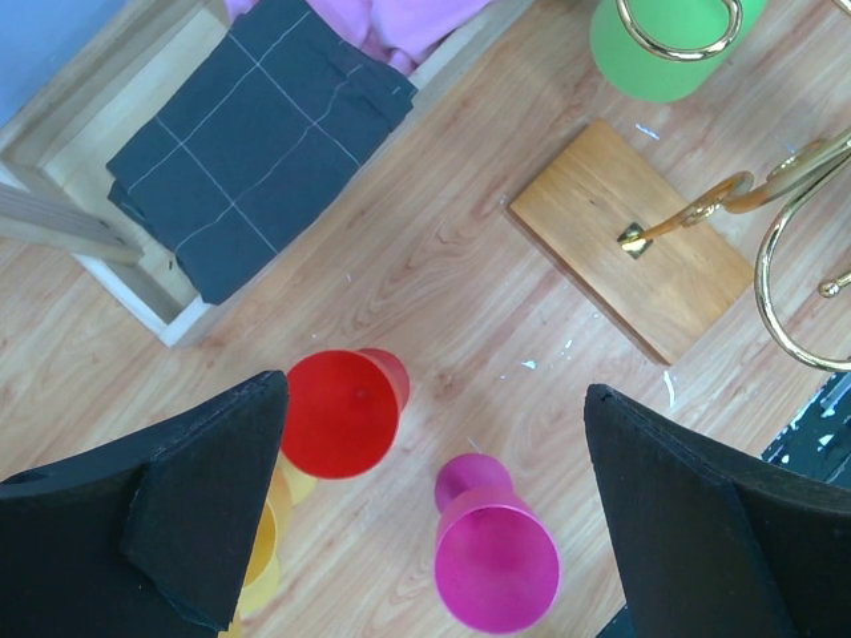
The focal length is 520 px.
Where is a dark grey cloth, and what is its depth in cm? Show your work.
Location: (287, 109)
Endpoints: (164, 244), (345, 42)
Apparent size = √((345 − 164)² + (244 − 42)²) = 271 px
True size ≈ 23.3 cm
Distance from the camera = focal length × true size / apparent size = 520 × 23.3 / 271 = 44.7 cm
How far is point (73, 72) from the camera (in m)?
0.446
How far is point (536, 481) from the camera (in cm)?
49.8
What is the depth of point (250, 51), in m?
0.455
